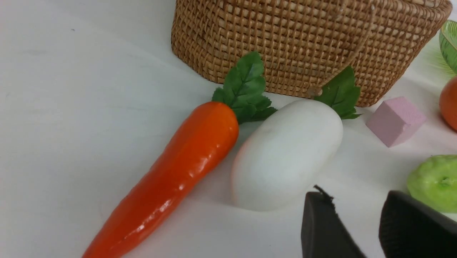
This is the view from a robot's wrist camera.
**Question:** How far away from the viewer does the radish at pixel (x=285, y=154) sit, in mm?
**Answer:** 216 millimeters

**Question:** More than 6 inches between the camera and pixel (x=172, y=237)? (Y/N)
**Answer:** Y

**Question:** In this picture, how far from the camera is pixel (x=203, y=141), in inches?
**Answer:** 8.5 inches

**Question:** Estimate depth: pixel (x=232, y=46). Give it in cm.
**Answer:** 29.1 centimeters

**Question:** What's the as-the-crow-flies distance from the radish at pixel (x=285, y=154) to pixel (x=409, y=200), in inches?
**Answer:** 4.4 inches

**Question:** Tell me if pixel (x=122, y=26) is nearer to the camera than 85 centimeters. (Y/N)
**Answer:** Y

